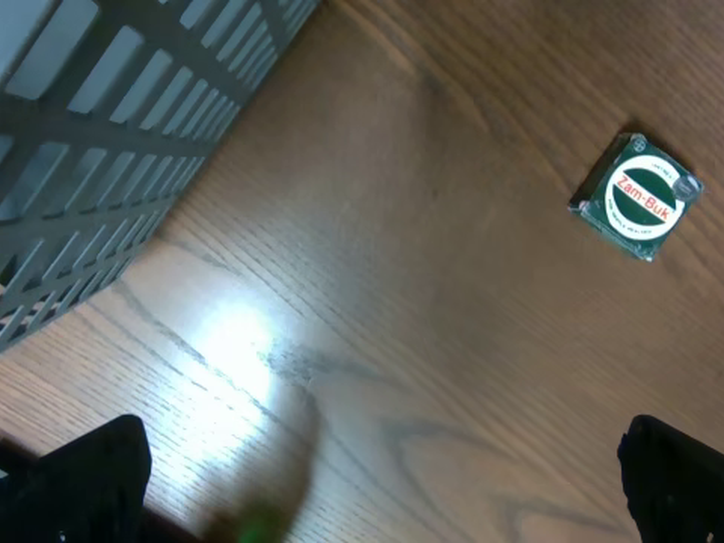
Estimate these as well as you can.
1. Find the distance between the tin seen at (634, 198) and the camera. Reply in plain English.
Looks like 319 mm.
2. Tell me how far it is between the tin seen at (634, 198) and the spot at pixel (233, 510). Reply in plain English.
Close to 368 mm.
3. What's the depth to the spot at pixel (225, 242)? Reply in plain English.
The spot at pixel (225, 242) sits about 346 mm away.
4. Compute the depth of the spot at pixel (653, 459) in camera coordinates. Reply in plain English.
Maybe 80 mm.
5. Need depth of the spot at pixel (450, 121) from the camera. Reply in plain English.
The spot at pixel (450, 121) sits about 334 mm away.
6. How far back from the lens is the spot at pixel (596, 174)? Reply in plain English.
The depth is 327 mm.
